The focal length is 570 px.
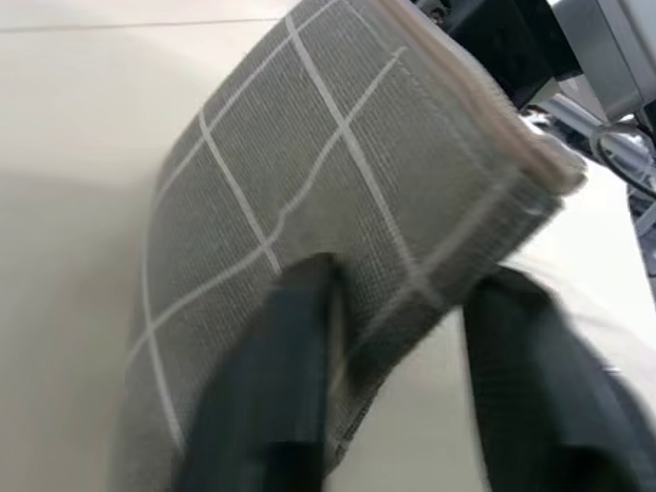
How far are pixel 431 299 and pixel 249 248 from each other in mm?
48

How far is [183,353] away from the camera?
0.122 meters

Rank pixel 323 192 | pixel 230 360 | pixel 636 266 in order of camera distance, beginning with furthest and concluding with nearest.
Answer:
pixel 636 266 > pixel 323 192 > pixel 230 360

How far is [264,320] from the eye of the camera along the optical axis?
7.3 centimetres

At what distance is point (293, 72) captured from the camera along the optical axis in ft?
0.431

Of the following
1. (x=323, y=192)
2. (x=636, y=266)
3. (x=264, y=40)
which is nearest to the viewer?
(x=323, y=192)

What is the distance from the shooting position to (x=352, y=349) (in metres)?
0.089

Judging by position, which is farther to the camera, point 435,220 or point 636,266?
point 636,266

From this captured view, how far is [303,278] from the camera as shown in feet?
0.270

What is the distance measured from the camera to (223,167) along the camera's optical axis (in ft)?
0.453

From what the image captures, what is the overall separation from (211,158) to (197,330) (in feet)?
0.151

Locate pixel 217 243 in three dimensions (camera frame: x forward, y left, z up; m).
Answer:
(0.127, 0.025, 0.001)

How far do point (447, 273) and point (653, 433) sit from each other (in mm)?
33

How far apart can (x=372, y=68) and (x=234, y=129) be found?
4.4 centimetres

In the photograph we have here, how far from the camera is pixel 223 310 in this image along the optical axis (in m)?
0.117

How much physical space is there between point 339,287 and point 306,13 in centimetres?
7.7

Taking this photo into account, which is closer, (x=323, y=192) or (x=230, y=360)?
(x=230, y=360)

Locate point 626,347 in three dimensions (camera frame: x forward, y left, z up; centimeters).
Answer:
(31.6, -17.1, -5.9)

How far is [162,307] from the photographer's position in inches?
5.39

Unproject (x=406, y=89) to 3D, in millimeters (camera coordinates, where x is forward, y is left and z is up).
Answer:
(101, -14, 28)

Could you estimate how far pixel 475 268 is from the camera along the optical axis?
8.1cm

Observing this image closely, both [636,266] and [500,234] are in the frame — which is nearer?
[500,234]
